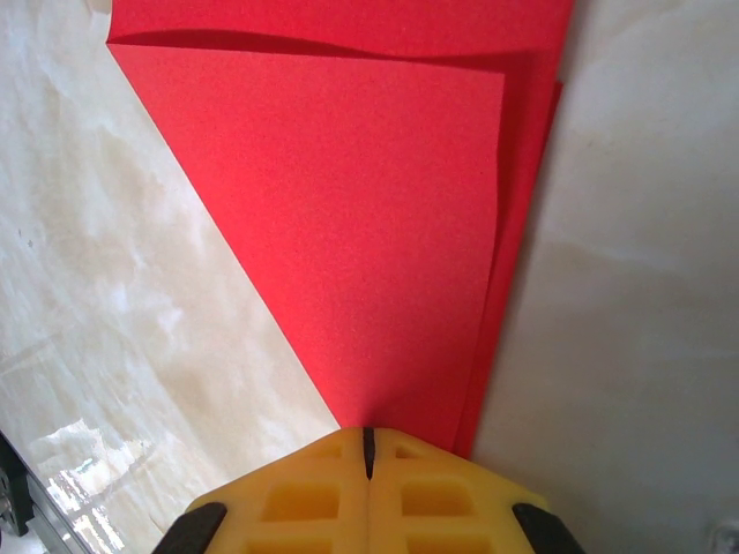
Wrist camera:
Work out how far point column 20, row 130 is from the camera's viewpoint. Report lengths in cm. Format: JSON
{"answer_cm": 16.0}

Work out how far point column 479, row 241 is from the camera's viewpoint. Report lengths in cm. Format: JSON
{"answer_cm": 6.7}

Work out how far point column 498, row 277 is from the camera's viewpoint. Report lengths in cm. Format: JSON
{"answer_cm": 6.8}

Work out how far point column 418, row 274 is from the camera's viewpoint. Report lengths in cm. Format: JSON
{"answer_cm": 7.5}

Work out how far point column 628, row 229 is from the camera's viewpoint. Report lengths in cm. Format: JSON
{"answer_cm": 5.7}

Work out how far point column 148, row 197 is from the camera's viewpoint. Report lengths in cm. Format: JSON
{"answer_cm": 12.1}

